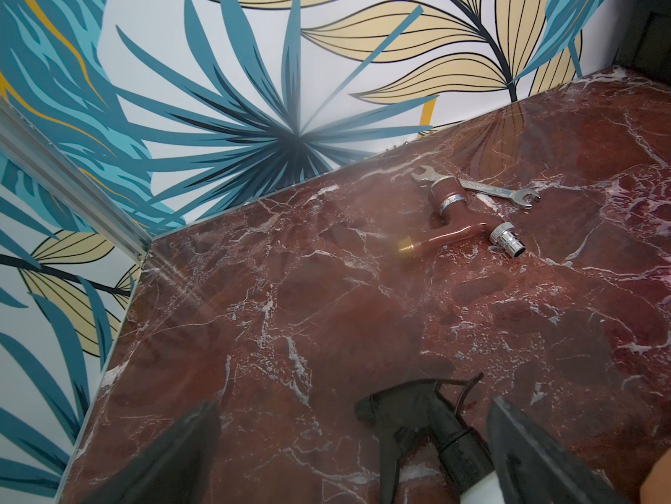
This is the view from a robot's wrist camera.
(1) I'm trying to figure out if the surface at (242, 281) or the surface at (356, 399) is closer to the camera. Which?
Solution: Closer: the surface at (356, 399)
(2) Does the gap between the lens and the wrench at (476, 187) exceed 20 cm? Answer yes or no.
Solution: yes
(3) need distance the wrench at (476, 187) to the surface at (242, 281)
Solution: About 30.3 cm.
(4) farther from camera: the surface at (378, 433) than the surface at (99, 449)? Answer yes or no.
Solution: no
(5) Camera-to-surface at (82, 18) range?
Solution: Around 31.6 cm.
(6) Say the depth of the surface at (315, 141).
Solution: I'd estimate 44.2 cm.
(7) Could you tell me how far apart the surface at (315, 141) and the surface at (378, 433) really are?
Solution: 37.8 cm
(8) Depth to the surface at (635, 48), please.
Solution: I'd estimate 36.4 cm.
